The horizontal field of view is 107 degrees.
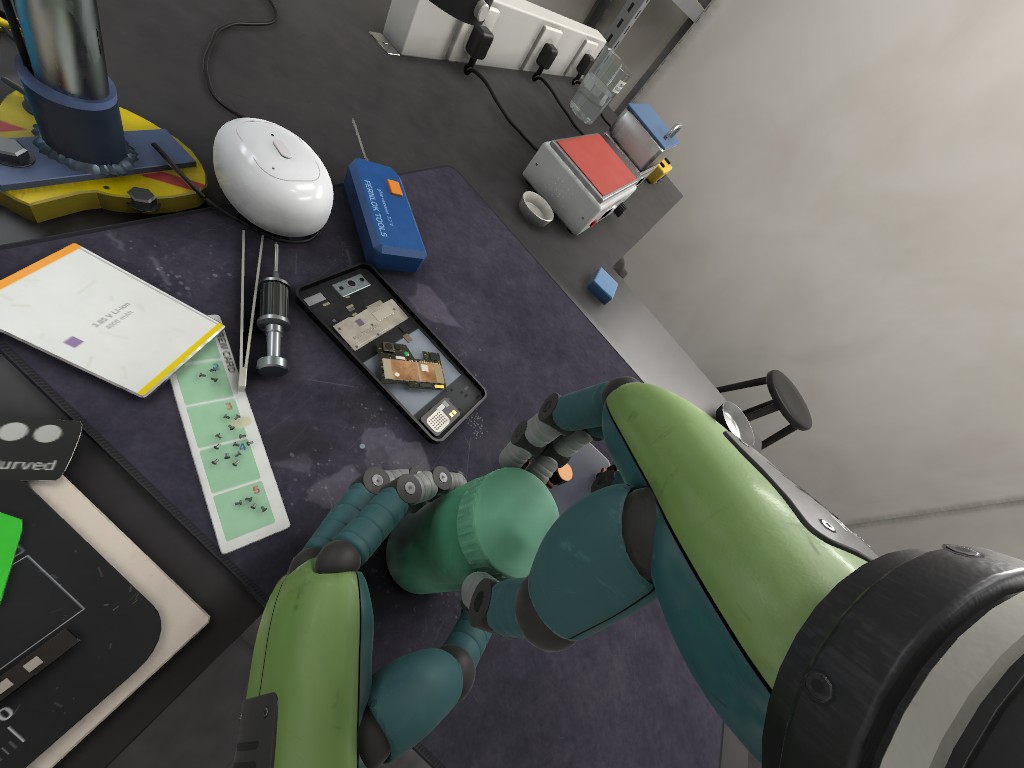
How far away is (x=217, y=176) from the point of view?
0.28 m

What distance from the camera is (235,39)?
384 mm

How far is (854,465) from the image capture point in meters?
2.03

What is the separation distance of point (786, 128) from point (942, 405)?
141.8 cm

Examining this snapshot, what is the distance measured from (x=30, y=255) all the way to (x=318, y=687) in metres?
0.29

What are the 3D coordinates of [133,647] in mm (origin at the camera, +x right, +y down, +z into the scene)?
(-169, 118, 169)

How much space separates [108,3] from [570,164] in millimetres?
488

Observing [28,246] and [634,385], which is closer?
[634,385]

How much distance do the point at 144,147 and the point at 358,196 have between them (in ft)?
0.47

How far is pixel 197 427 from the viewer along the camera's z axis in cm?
22.2

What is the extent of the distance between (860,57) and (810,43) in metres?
0.17

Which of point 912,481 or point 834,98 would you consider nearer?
point 834,98

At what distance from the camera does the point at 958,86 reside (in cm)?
124.2

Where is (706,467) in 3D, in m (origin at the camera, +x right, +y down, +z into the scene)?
(0.045, 0.019, 0.087)

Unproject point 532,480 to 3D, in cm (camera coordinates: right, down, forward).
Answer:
(1.1, 4.9, 19.3)

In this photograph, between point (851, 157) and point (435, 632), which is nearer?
point (435, 632)

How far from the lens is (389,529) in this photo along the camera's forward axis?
17.3cm

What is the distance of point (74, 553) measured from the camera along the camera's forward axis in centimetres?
17.1

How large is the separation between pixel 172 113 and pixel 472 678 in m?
0.46

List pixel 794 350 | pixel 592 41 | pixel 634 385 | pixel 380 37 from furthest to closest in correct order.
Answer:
pixel 794 350
pixel 592 41
pixel 380 37
pixel 634 385

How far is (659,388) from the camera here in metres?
0.13

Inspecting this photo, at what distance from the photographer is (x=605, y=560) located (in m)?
0.09

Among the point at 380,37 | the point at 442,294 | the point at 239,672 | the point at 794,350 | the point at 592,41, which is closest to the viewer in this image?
the point at 442,294
